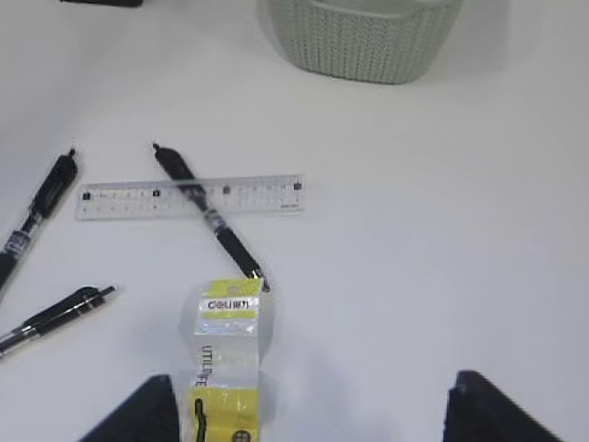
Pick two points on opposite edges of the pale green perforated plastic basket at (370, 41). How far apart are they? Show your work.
Real size ≈ 12.4 cm
Opposite edges: (281, 42), (443, 42)
Size in pixels = 443 - 281 = 162 px
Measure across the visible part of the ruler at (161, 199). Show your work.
Real size ≈ 16.0 cm
Opposite edges: (78, 203), (304, 193)
Size in pixels = sqrt((304 - 78)^2 + (203 - 193)^2) = 226 px
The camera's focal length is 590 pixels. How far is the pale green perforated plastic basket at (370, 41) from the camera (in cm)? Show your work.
Depth = focal length * real size / size in pixels = 590 * 12.4 / 162 = 45.2 cm
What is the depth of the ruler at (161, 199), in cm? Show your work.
Depth = focal length * real size / size in pixels = 590 * 16.0 / 226 = 41.8 cm
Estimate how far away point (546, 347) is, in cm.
38.1
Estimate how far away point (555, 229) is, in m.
0.423
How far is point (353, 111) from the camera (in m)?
0.468
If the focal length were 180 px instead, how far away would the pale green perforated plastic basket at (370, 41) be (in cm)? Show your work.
Depth = focal length * real size / size in pixels = 180 * 12.4 / 162 = 13.8 cm
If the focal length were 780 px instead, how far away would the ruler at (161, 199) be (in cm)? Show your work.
Depth = focal length * real size / size in pixels = 780 * 16.0 / 226 = 55.2 cm
